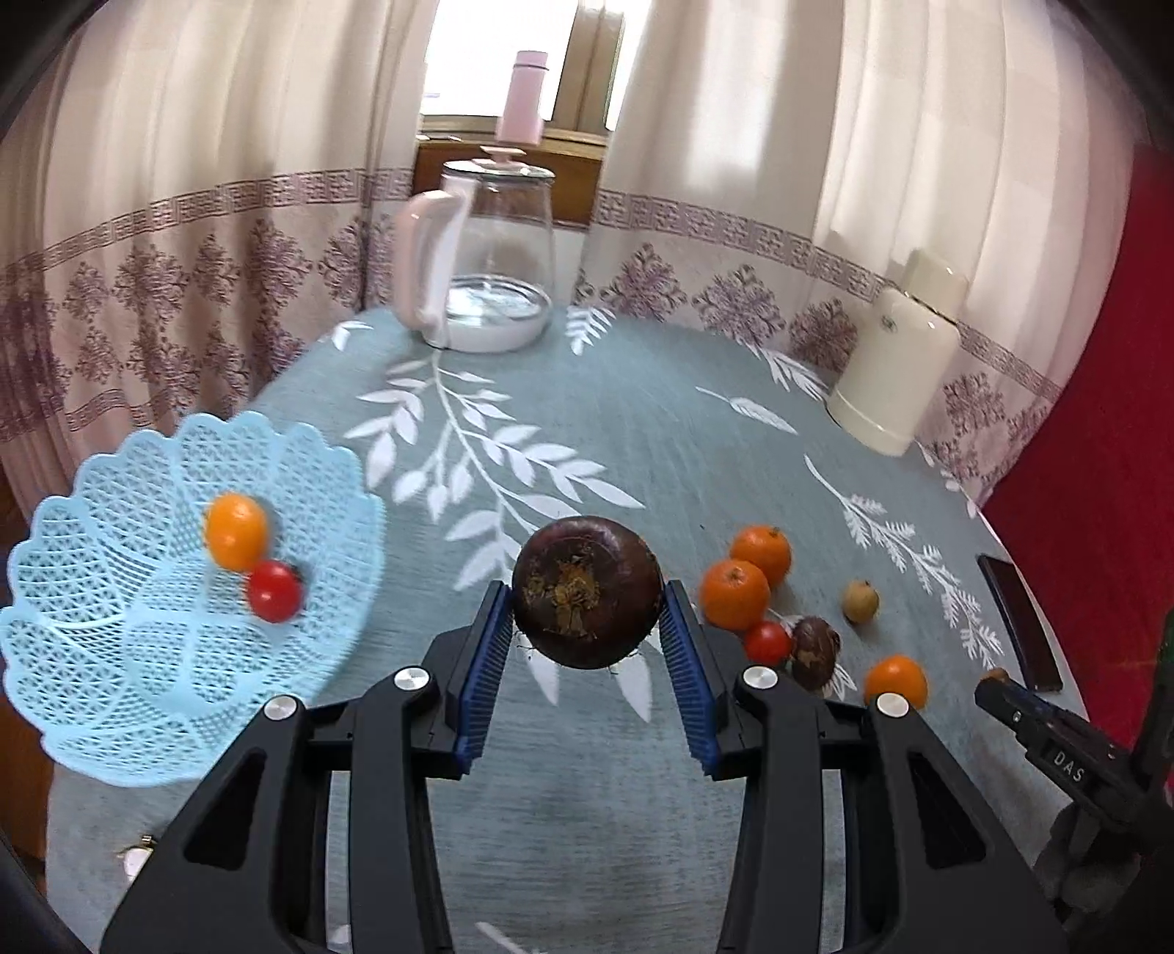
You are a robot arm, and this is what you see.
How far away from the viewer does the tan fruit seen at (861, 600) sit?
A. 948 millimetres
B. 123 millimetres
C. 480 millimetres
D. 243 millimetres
D
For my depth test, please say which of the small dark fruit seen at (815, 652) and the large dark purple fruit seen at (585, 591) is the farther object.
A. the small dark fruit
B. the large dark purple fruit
A
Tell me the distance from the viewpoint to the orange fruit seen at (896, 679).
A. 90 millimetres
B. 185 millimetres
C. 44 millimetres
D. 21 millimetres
B
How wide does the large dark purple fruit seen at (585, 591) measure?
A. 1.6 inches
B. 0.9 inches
A
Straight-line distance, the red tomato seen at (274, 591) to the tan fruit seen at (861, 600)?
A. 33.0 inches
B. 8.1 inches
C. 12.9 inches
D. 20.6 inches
C
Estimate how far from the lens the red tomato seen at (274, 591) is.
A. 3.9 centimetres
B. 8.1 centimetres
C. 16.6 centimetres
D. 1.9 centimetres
C
